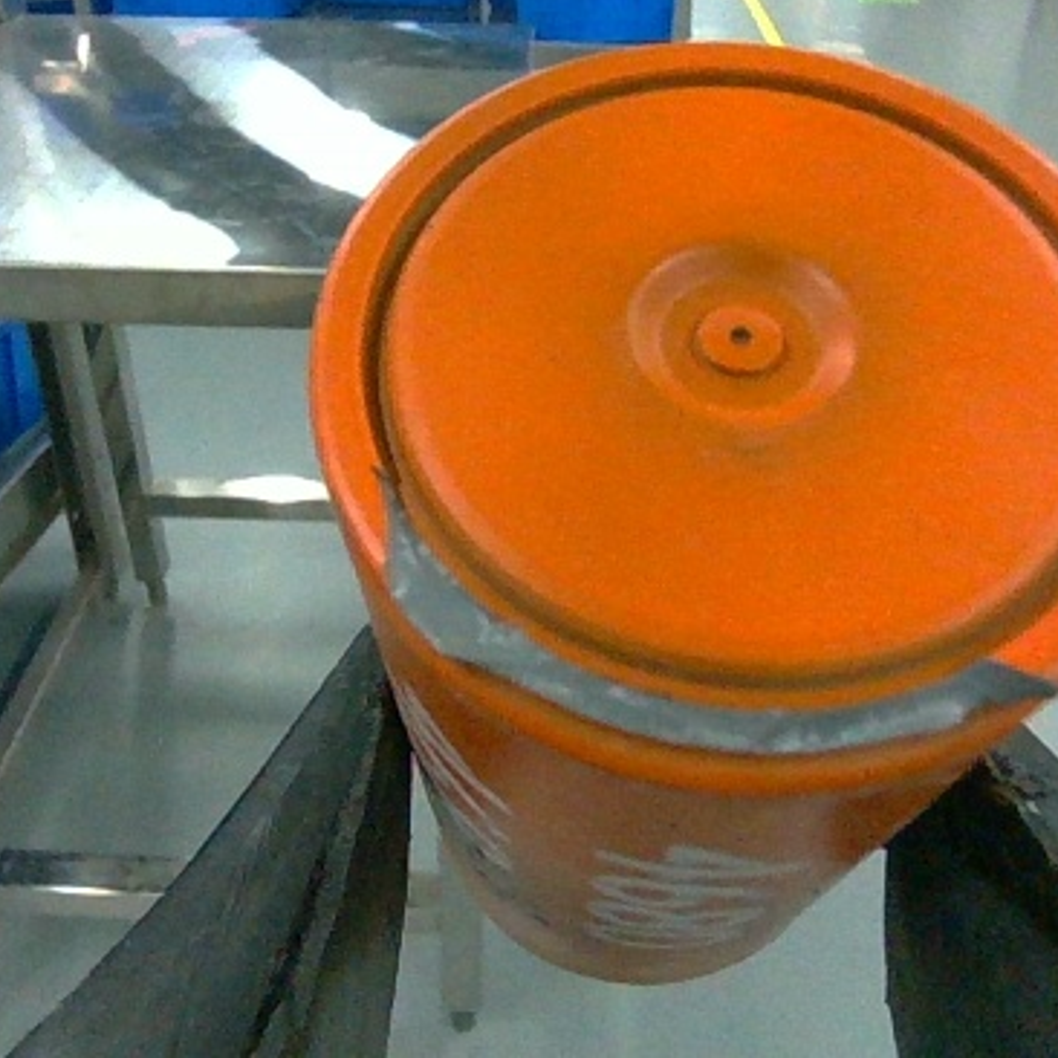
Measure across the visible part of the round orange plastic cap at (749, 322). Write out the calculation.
Real span: about 3.4 cm
Edge pixels: (723, 684), (766, 87)
Span in the image = sqrt((766 - 723)^2 + (684 - 87)^2) = 599 px
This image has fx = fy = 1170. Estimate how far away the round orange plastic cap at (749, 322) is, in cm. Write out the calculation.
Distance from the camera = focal length * real span / span in the image = 1170 * 3.4 / 599 = 6.6 cm
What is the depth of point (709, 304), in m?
0.066
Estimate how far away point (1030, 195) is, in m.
0.067
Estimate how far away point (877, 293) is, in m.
0.065
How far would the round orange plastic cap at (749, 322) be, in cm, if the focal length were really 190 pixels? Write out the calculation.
Distance from the camera = focal length * real span / span in the image = 190 * 3.4 / 599 = 1.1 cm
